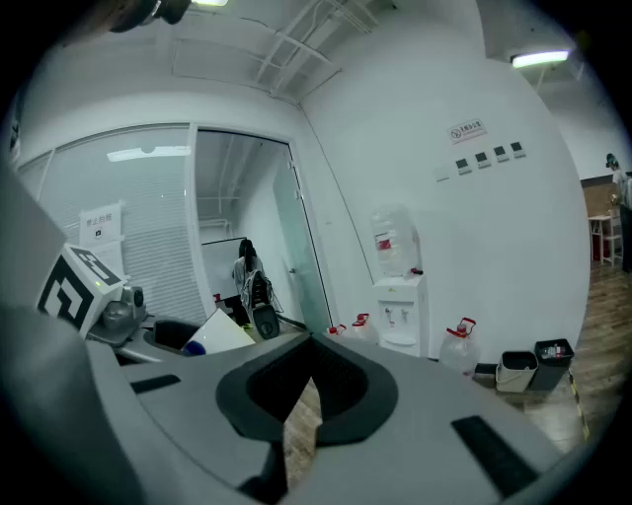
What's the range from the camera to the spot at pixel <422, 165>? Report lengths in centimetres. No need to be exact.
81

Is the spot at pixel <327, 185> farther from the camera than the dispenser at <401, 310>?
Yep

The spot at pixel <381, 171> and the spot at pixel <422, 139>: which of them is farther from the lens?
spot at pixel <381, 171>

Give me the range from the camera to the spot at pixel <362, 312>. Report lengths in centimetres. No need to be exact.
143

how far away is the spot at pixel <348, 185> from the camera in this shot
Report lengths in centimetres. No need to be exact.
130

